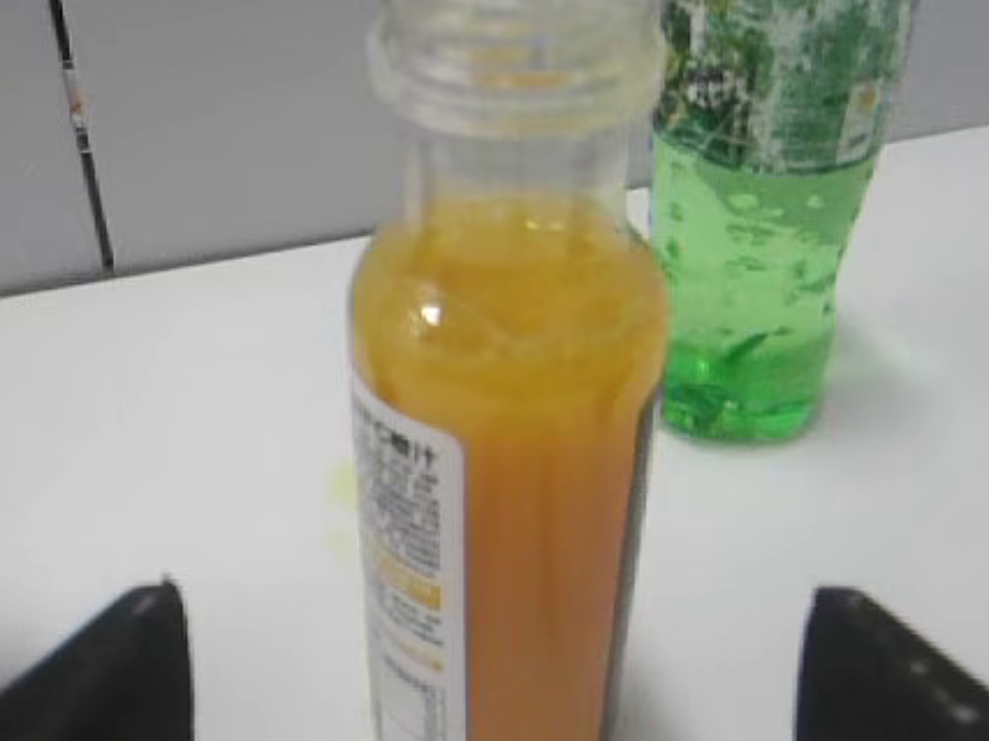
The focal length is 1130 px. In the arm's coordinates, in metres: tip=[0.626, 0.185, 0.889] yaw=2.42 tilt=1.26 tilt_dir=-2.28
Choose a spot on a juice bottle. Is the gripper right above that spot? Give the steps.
Juice bottle: at (508, 424)
Where the gripper would land: below the picture
Gap right in the picture ≈ 0.002 m
Gap up in the picture ≈ 0.054 m
Picture right, in the arm's axes = (cos(yaw), sin(yaw)) = (cos(2.42), sin(2.42)) = (-0.751, 0.661)
Picture up, in the arm's axes = (-sin(yaw), cos(yaw)) = (-0.661, -0.751)
Move = gap right · picture right + gap up · picture up = 0.002 · (-0.751, 0.661) + 0.054 · (-0.661, -0.751) = (-0.037, -0.039) m
Target = tip + move = (0.626, 0.185) + (-0.037, -0.039) = (0.589, 0.146) m
Length of the move = √((-0.037)² + (-0.039)²) = 0.054 m
Lined up (within 0.02 m)? 0.054 ≥ 0.02, so no
